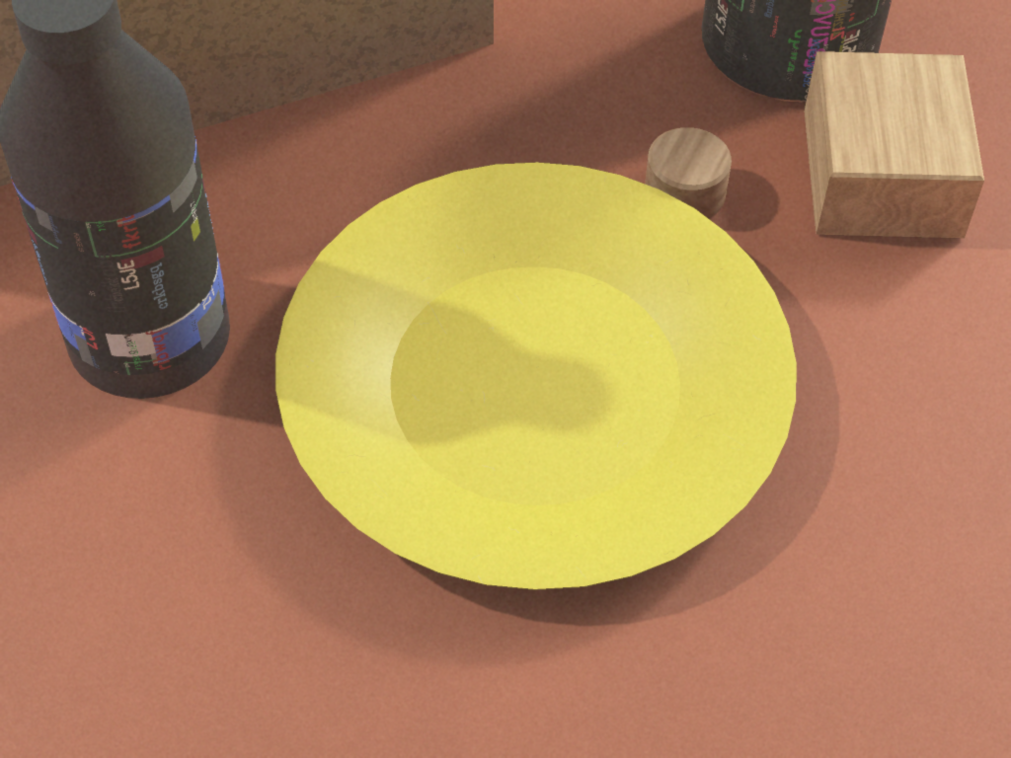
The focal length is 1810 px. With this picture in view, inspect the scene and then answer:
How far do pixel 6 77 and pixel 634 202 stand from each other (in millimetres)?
238

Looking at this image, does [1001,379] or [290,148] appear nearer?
[1001,379]

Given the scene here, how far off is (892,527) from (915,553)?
0.48 inches

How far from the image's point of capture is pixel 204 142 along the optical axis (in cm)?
72.5

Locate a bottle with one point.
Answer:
[114, 200]

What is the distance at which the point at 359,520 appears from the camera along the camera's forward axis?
0.606m

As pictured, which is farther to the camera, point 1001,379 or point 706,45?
point 706,45

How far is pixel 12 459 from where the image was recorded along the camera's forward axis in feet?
2.096

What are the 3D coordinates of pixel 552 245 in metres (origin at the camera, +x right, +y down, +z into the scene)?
(0.018, -0.051, 0.687)

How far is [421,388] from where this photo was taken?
0.653m

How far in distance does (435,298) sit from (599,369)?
0.068m

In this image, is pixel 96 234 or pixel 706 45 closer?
pixel 96 234

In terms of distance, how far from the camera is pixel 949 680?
59.4 cm

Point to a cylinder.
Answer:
(690, 168)

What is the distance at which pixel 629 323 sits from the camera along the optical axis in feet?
2.202

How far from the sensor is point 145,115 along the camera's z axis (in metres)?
0.559

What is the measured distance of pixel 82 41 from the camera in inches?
20.90

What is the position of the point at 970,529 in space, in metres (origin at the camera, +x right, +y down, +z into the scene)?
(0.161, 0.052, 0.627)

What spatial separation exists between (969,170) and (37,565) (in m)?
0.365
